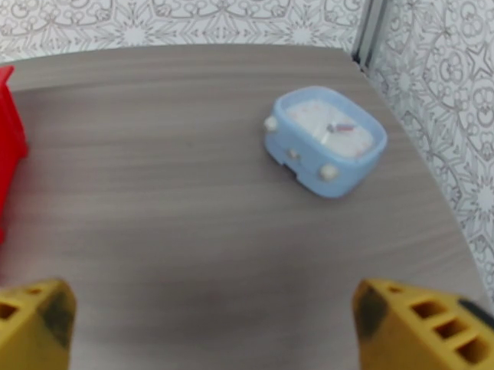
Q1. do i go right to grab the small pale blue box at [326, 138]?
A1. Yep

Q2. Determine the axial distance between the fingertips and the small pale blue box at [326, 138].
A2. 15 cm

